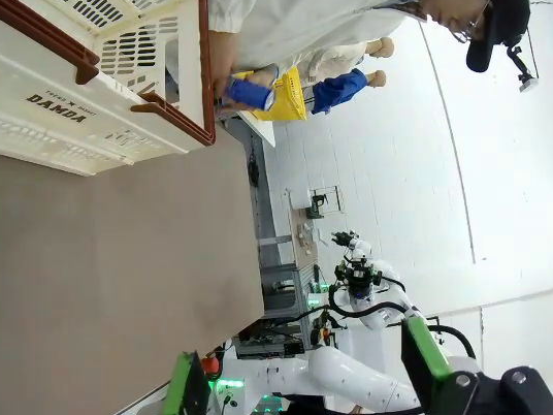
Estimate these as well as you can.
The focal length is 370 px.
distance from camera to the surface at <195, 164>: 86 cm.
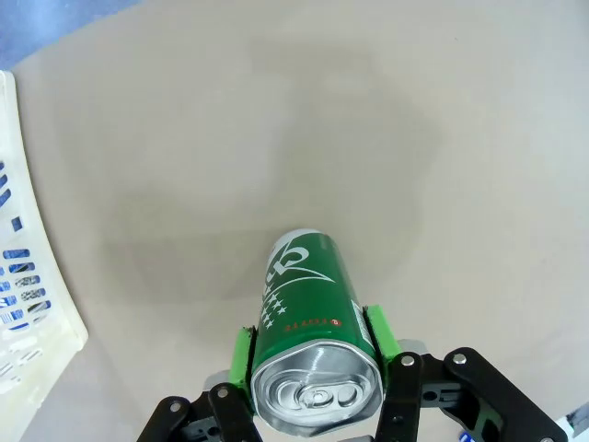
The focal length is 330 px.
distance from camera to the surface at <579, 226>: 24 cm.
